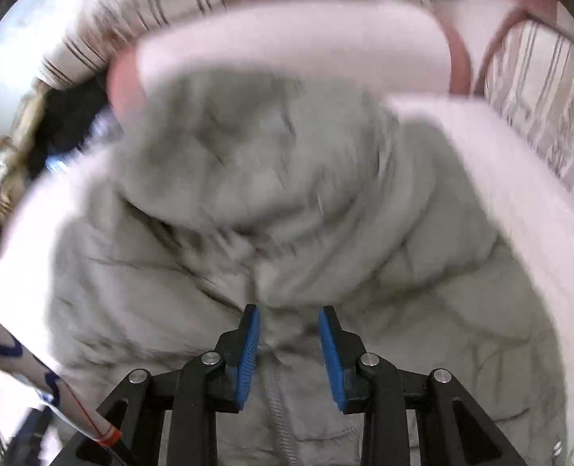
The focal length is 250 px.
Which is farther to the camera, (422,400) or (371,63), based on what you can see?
(371,63)

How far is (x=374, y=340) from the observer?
0.14 meters

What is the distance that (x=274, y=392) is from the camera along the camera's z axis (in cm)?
12.9

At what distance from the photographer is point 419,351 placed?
0.412 ft

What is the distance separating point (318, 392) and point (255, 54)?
1.516ft

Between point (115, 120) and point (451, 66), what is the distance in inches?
30.29

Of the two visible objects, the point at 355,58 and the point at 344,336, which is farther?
the point at 355,58

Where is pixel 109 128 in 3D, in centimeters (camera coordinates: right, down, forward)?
(-39.6, -24.0, 40.5)

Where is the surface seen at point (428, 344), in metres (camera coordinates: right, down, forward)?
(0.092, 0.071, 0.127)

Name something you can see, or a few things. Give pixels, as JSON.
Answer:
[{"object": "jacket", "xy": [252, 213]}]

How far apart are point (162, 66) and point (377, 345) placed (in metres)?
0.50

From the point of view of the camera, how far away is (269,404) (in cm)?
12.4

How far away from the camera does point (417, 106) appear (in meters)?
0.38

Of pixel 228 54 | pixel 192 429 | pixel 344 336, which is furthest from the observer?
pixel 228 54

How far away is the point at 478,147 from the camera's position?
11.92 inches

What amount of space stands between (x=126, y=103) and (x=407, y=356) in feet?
1.82

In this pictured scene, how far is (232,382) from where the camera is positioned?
0.211ft

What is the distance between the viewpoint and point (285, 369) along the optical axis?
0.14 metres
